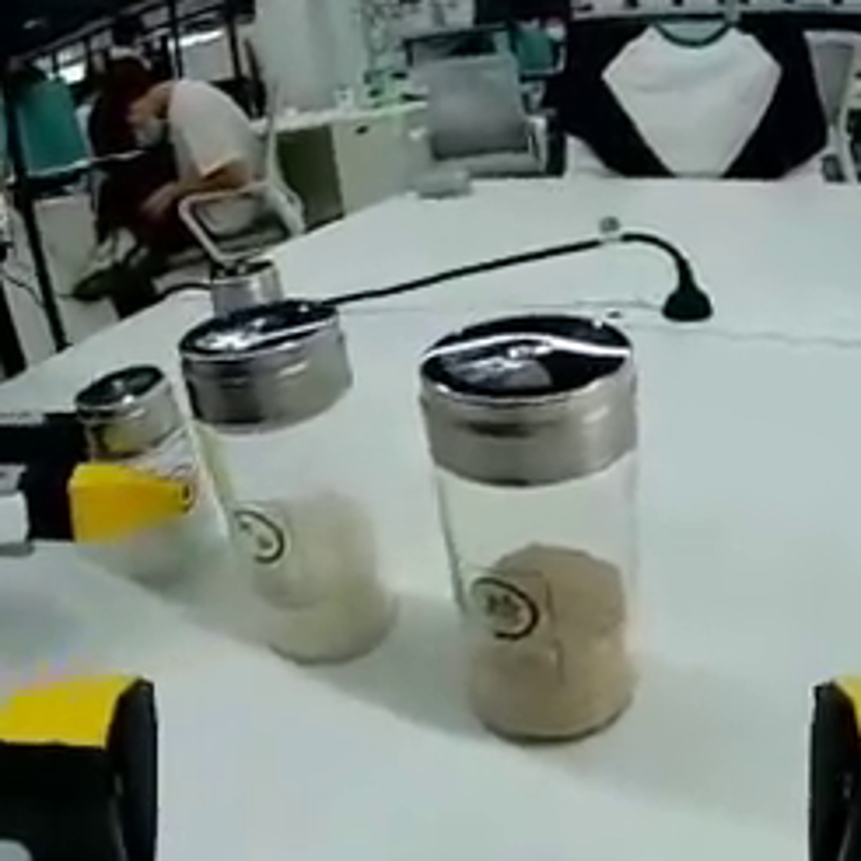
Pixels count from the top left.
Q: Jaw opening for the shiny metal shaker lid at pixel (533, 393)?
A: It measures about 50mm.
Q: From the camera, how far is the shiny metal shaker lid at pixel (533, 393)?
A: The shiny metal shaker lid at pixel (533, 393) sits about 162mm away.
